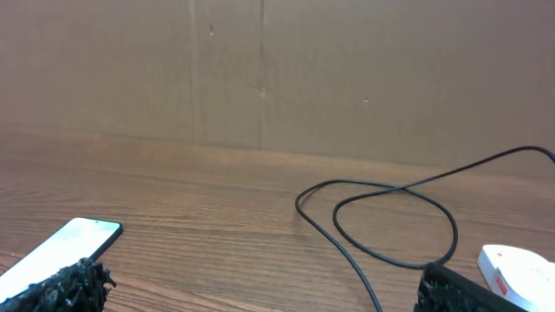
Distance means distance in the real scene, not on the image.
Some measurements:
<question>What's the as-the-crow-flies distance from pixel 8,153 to pixel 491,200? No need to be exact.</question>
<answer>Roughly 876 mm.</answer>
<question>What's the as-the-crow-flies distance from pixel 532,309 to pixel 441,67? No need to be exact.</question>
<answer>Roughly 385 mm.</answer>
<question>What's the as-the-crow-flies distance from pixel 109,15 to pixel 410,76? No need to be exact.</question>
<answer>Roughly 580 mm.</answer>
<question>For my depth test, please say which of pixel 532,309 and pixel 155,201 is the farther object.</question>
<answer>Pixel 155,201.</answer>
<question>How far off is pixel 8,153 from whoever took this picture? No need to be exact.</question>
<answer>Roughly 622 mm.</answer>
